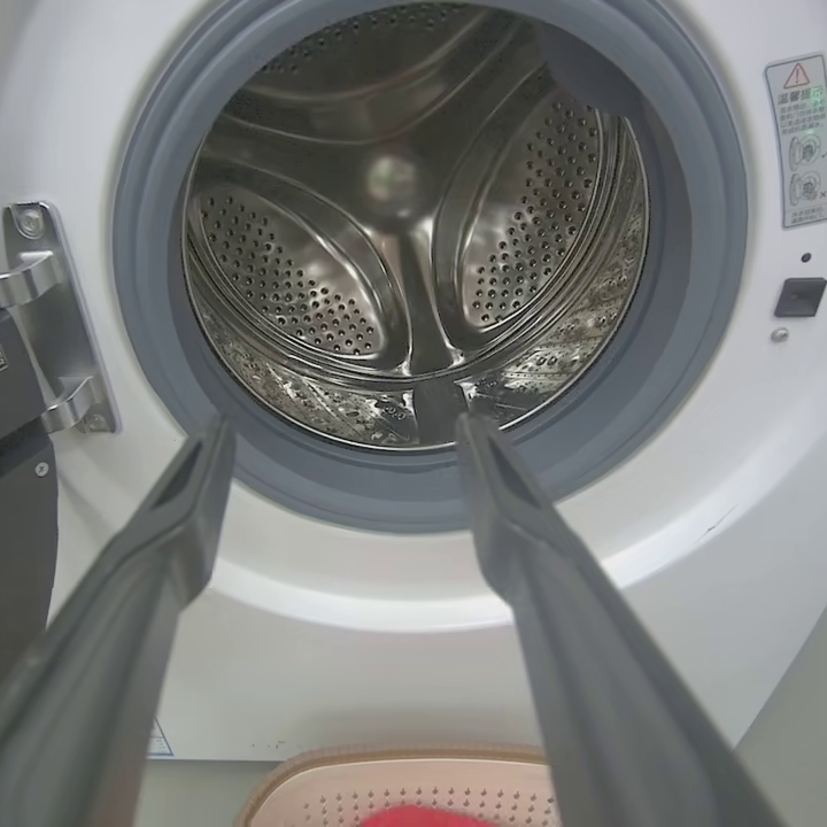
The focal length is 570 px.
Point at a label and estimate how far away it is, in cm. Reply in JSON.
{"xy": [796, 76], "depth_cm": 25.0}
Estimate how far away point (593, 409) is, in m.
0.376
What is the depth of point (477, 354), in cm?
77.5
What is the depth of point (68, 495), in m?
0.364
